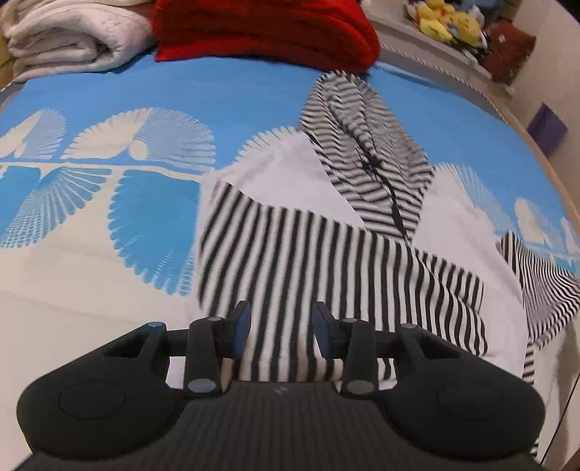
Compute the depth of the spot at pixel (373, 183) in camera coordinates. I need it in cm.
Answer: 37.1
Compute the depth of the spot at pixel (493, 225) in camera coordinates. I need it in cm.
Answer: 40.6
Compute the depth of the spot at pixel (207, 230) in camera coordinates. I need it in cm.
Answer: 28.3
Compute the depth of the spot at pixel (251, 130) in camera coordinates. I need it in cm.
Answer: 40.7
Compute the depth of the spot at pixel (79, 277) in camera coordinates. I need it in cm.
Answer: 23.8
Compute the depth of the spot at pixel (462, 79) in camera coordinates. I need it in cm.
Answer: 93.7
